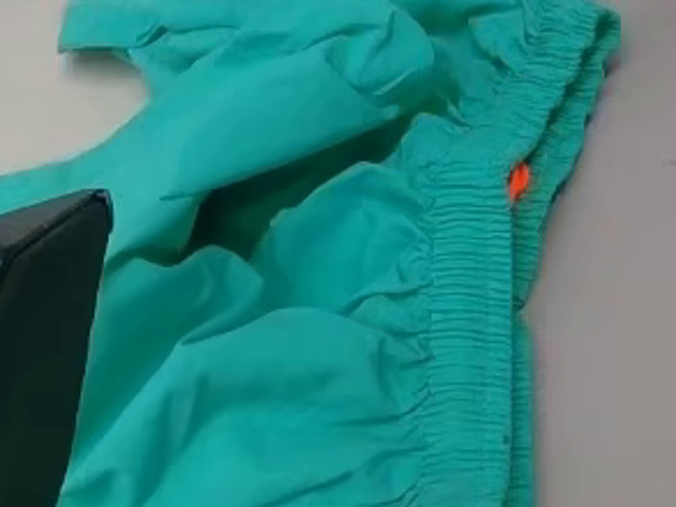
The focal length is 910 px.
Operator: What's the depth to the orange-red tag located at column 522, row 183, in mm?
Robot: about 303 mm
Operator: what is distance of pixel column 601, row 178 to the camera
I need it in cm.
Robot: about 31.9 cm
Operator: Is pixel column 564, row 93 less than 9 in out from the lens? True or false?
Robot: false
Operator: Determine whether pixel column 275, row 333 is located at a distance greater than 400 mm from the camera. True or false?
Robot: false
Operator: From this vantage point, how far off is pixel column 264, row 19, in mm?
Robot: about 344 mm
